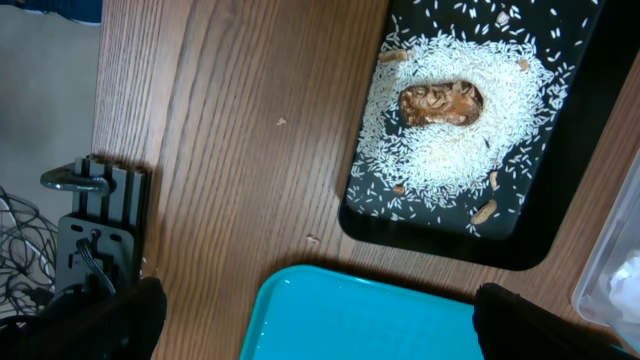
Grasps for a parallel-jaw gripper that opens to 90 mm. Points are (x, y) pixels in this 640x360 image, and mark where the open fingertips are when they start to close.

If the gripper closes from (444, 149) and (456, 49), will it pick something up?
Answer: Yes

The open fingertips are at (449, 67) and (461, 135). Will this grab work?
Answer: Yes

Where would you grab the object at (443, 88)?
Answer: [[438, 147], [440, 58]]

